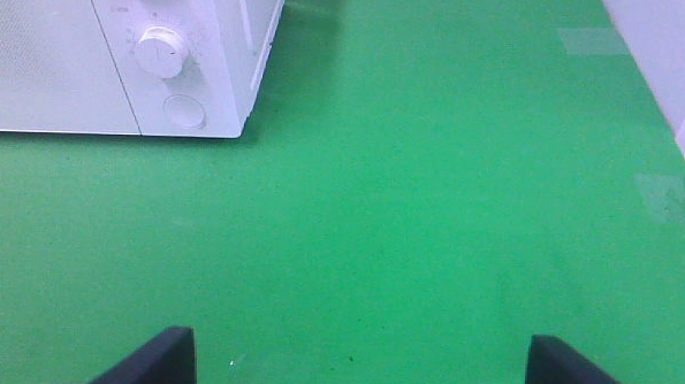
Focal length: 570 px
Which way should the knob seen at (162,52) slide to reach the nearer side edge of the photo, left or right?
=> Left
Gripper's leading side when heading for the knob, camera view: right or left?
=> Left
